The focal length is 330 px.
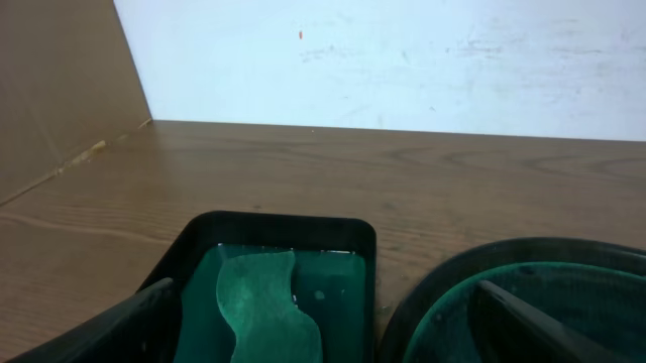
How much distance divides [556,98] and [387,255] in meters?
0.415

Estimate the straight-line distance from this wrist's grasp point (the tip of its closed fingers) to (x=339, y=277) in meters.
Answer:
0.229

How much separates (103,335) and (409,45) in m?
0.556

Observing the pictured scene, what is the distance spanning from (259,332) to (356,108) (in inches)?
17.69

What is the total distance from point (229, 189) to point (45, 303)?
22.9 centimetres

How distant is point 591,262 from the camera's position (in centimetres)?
30.9

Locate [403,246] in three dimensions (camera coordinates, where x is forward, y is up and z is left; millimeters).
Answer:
(351, -69, -84)

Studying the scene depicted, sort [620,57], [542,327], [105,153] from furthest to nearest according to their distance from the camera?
[105,153] > [620,57] > [542,327]

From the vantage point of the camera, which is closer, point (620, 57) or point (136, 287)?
point (136, 287)

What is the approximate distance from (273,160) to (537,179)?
38.8 centimetres

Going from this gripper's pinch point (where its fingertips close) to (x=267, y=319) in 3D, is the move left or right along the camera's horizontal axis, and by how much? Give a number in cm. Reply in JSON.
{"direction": "left", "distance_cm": 4.3}

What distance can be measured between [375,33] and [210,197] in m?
0.363

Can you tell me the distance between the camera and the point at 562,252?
1.034 ft

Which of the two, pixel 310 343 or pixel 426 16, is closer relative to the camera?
pixel 310 343

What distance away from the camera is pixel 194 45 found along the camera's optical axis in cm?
60.7

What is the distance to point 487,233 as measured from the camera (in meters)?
0.361

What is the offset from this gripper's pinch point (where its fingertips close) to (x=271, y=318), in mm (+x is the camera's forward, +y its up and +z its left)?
(157, -72, 41)

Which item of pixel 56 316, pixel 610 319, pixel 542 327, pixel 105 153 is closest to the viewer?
pixel 542 327

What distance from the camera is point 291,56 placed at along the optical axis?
578 mm

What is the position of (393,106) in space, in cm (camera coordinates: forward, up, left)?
(58.6, 13.5, -12.2)

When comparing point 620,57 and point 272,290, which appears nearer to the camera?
point 272,290

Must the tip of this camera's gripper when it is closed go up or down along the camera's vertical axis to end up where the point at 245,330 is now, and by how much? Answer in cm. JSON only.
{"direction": "down", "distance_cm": 7.9}

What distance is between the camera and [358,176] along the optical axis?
478 millimetres

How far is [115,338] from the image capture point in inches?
2.64

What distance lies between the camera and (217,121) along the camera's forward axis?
2.252 ft

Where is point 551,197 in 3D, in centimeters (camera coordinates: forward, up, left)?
(41.2, -1.9, -28.7)

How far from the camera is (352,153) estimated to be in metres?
0.542
